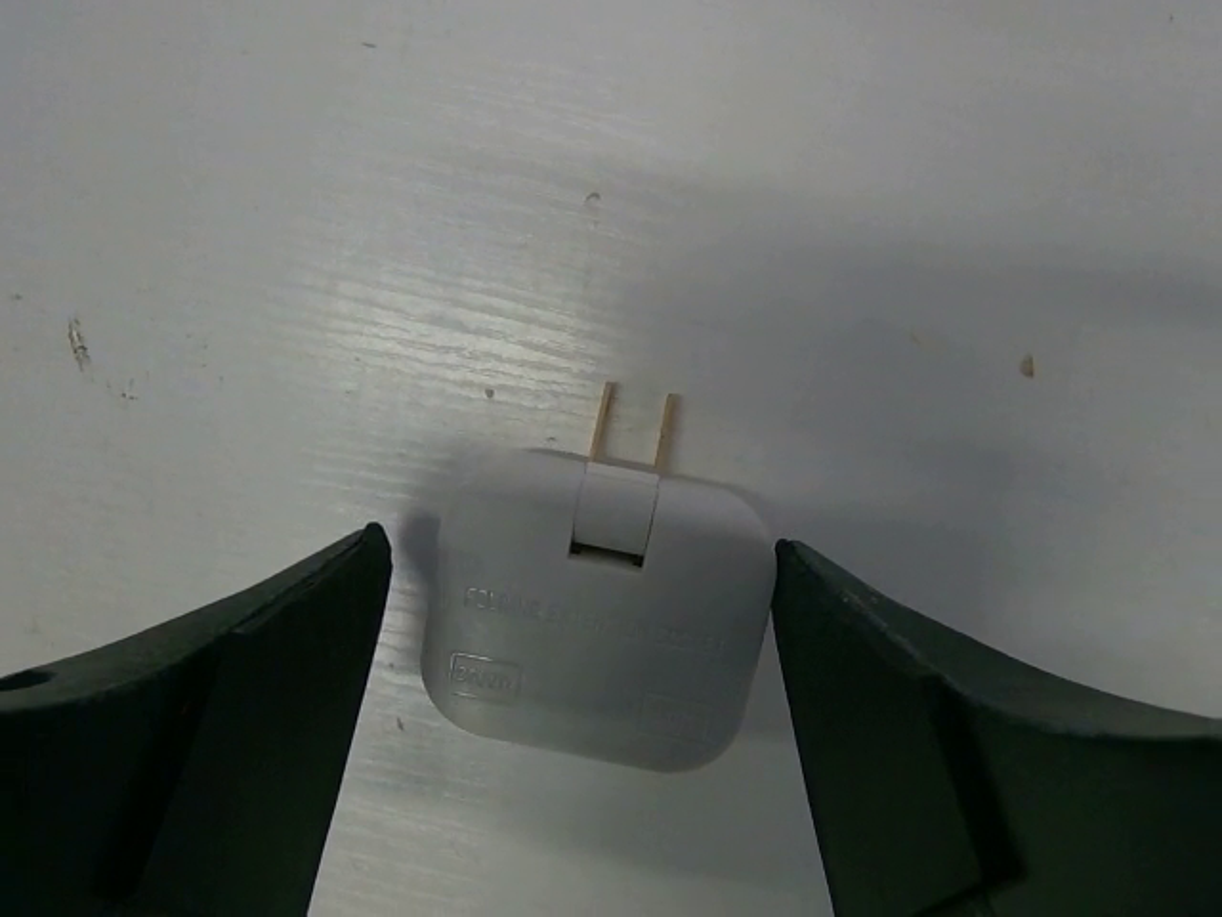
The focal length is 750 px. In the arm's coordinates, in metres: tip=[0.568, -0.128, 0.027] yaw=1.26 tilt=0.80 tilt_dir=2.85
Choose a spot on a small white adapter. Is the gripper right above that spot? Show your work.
Small white adapter: pixel (600, 610)
Going straight down, the gripper lands at: (578, 552)
Offset right in the picture ~ 0.004 m
Offset up in the picture ~ -0.010 m
Picture right, in the arm's axes = (cos(yaw), sin(yaw)) = (cos(1.26), sin(1.26)) = (0.306, 0.952)
Picture up, in the arm's axes = (-sin(yaw), cos(yaw)) = (-0.952, 0.306)
Move = offset right * picture right + offset up * picture up = 0.004 * (0.306, 0.952) + (-0.010) * (-0.952, 0.306) = (0.011, 0.001) m
Target = tip + move = (0.568, -0.128) + (0.011, 0.001) = (0.579, -0.127) m
Distance to move = sqrt(0.011**2 + 0.001**2) = 0.011 m
Lined up (within 0.02 m)? 0.011 < 0.02, so yes
